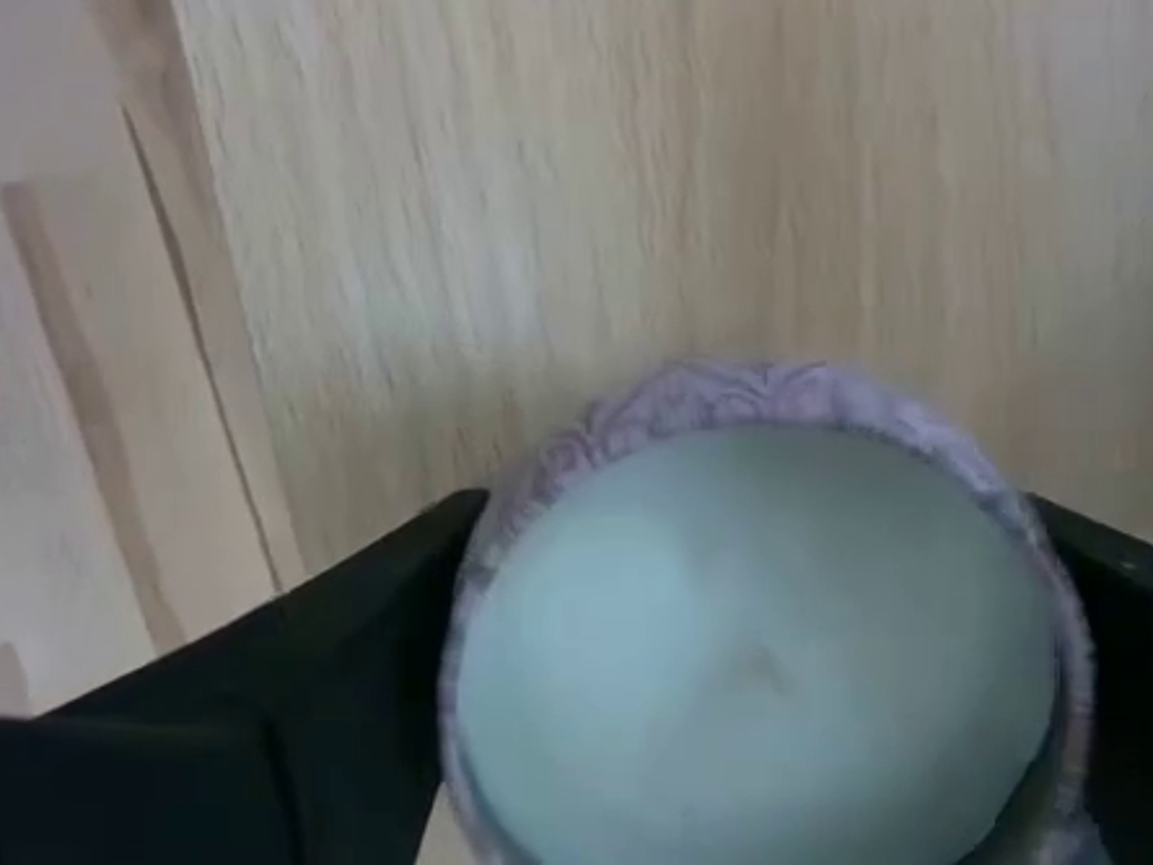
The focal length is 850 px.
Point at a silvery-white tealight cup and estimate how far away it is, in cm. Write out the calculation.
Position in the image: (757, 633)
Edges: (452, 613), (1081, 613)
Apparent size = 1081 - 452 = 629 px
Actual size: about 5.9 cm
Depth = focal length * actual size / apparent size = 850 * 5.9 / 629 = 8.0 cm
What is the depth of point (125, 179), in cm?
24.6
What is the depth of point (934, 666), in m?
0.085
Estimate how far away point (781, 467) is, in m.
0.081
